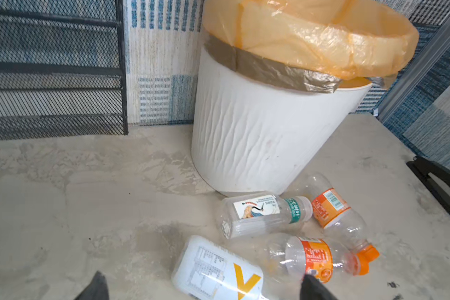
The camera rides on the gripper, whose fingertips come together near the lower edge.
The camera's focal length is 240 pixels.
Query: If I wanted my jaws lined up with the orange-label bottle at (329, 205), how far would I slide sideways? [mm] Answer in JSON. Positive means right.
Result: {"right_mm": 215}
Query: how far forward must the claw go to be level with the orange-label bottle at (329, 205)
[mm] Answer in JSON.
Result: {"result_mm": 254}
